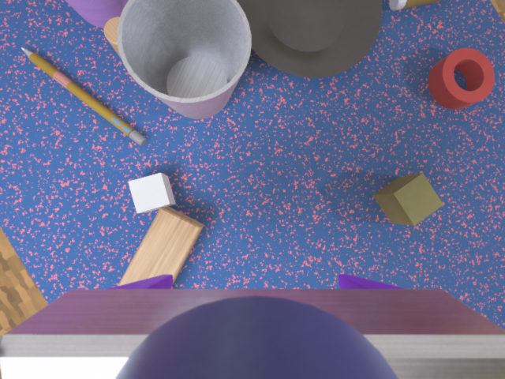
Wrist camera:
How far is the spot at (399, 37) displaced sideways from the gripper fingers (inches)? A rough figure will do.
right 6 in
Should the arm shift up or down, in the image from its camera, to be aimed at the pen at (85, 97)?
up
Estimate how much forward motion is left before the fingertips draw level with the roll of tape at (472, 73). (in inches) A rough figure will do.
about 5 in
How far forward is the block at (151, 193), measured from the fingertips along where the gripper points (inches)? A rough figure will do.
about 3 in
What is the current distance between the fingertips and the plate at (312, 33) (inches)? A rough figure will do.
about 9 in
